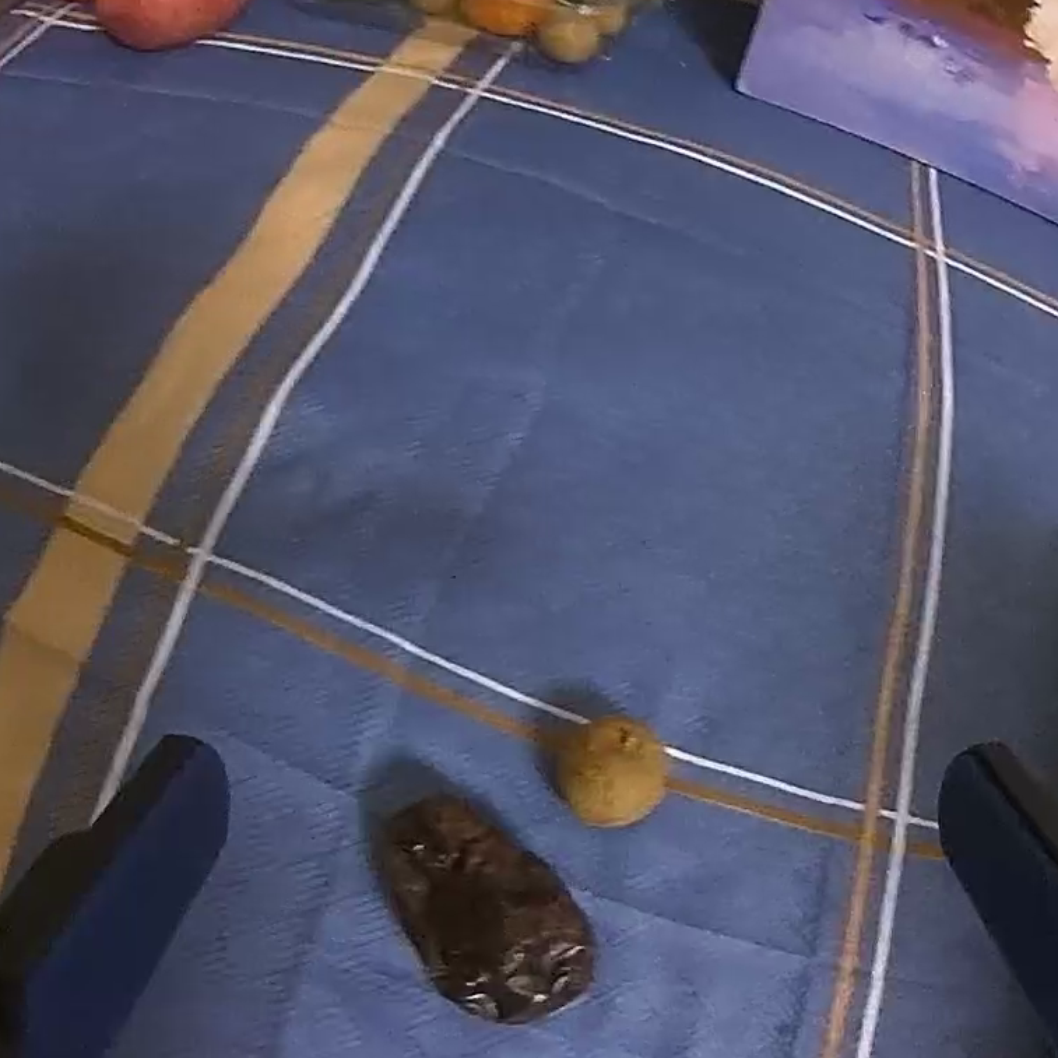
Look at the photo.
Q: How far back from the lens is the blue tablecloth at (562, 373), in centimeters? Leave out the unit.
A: 26.0
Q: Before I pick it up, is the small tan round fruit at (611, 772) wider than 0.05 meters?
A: No.
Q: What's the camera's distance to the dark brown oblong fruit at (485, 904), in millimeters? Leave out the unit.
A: 162
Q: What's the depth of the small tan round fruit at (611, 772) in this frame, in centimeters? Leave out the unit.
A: 18.5
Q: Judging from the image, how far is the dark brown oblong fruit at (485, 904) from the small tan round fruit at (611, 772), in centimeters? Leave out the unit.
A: 4.2
